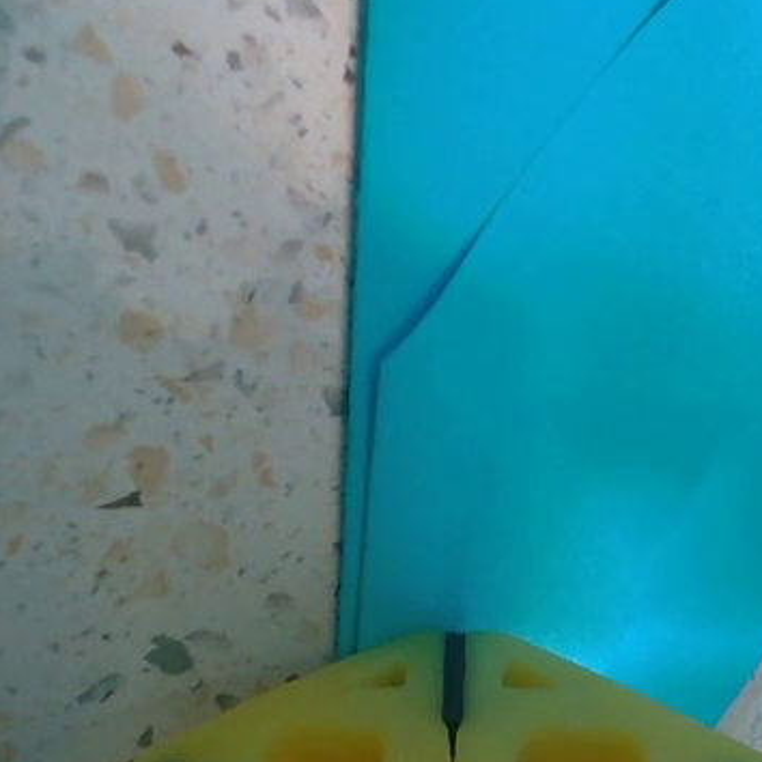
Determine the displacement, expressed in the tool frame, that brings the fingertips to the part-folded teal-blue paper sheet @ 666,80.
Right by 21 millimeters, then up by 60 millimeters, then forward by 21 millimeters

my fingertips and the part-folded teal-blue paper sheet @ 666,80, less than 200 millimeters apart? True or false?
True

